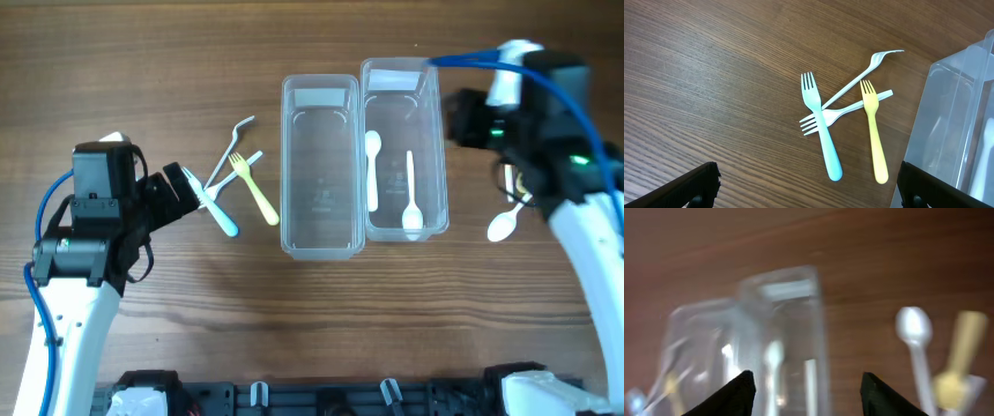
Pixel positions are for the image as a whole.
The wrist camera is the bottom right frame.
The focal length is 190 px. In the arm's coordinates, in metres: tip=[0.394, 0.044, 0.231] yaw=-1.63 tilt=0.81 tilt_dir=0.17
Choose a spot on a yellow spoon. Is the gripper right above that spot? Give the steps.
Yellow spoon: at (962, 338)
Going straight down, the gripper lands at: (840, 380)
Error right in the picture: about 0.194 m
Error up in the picture: about 0.062 m
Picture right, in the arm's axes = (cos(yaw), sin(yaw)) = (cos(-1.63), sin(-1.63)) = (-0.059, -0.998)
Picture up, in the arm's axes = (-sin(yaw), cos(yaw)) = (0.998, -0.059)
Move = error right * picture right + error up * picture up = 0.194 * (-0.059, -0.998) + 0.062 * (0.998, -0.059) = (0.050, -0.197) m
New position = tip + move = (0.394, 0.044) + (0.050, -0.197) = (0.444, -0.153) m
Length of the move = sqrt(0.050^2 + (-0.197)^2) = 0.203 m
Lined up (within 0.02 m)? 0.203 >= 0.02, so no
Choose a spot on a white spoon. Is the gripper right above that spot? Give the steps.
White spoon: at (913, 328)
Going straight down, the gripper lands at: (840, 380)
Error right in the picture: about 0.125 m
Error up in the picture: about 0.081 m
Picture right, in the arm's axes = (cos(yaw), sin(yaw)) = (cos(-1.63), sin(-1.63)) = (-0.059, -0.998)
Picture up, in the arm's axes = (-sin(yaw), cos(yaw)) = (0.998, -0.059)
Move = error right * picture right + error up * picture up = 0.125 * (-0.059, -0.998) + 0.081 * (0.998, -0.059) = (0.073, -0.130) m
New position = tip + move = (0.394, 0.044) + (0.073, -0.130) = (0.467, -0.086) m
Length of the move = sqrt(0.073^2 + (-0.130)^2) = 0.149 m
Lined up (within 0.02 m)? 0.149 >= 0.02, so no
